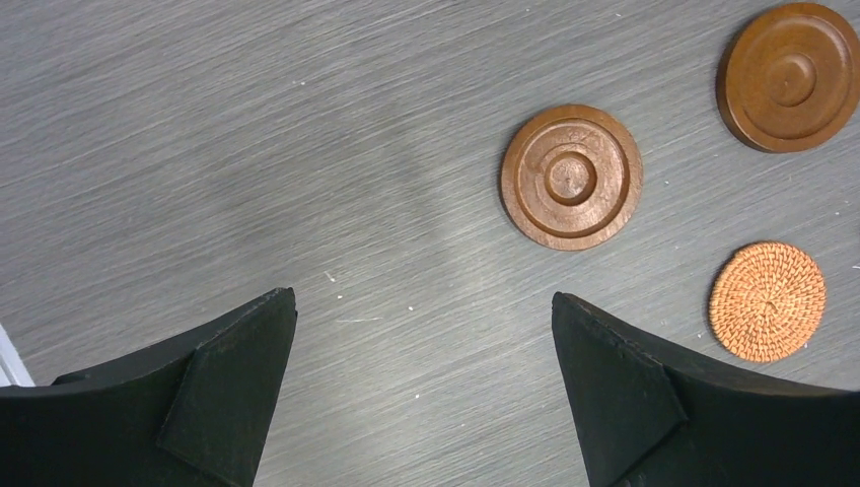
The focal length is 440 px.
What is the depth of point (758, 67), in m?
0.328
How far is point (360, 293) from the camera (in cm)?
34.2
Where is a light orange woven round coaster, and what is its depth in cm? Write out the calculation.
Position in the image: (769, 293)
Endpoints: (734, 352), (801, 251)
Span in the image = sqrt((801 - 734)**2 + (352 - 251)**2) = 121 px
Actual span ~ 9.8 cm
Depth = focal length * actual span / span in the image = 440 * 9.8 / 121 = 35.6 cm
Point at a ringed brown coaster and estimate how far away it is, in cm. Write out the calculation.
Position in the image: (571, 166)
Endpoints: (571, 106), (571, 250)
Span in the image = 250 - 106 = 144 px
Actual span ~ 10.7 cm
Depth = focal length * actual span / span in the image = 440 * 10.7 / 144 = 32.7 cm
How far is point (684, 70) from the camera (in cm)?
33.4
